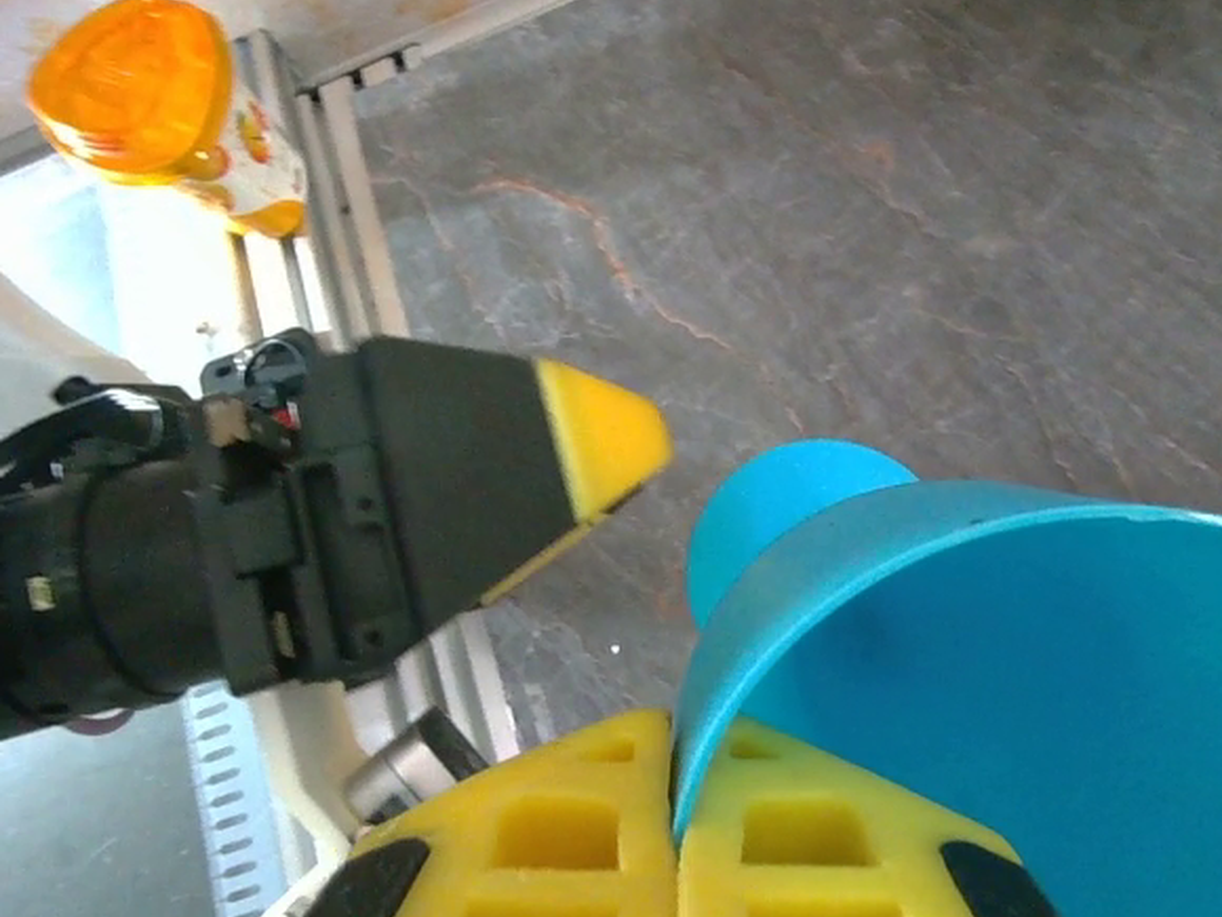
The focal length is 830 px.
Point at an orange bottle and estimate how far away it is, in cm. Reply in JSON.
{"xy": [138, 93], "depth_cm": 39.0}
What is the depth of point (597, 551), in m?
0.40
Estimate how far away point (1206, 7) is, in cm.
42.0
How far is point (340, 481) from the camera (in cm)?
15.9
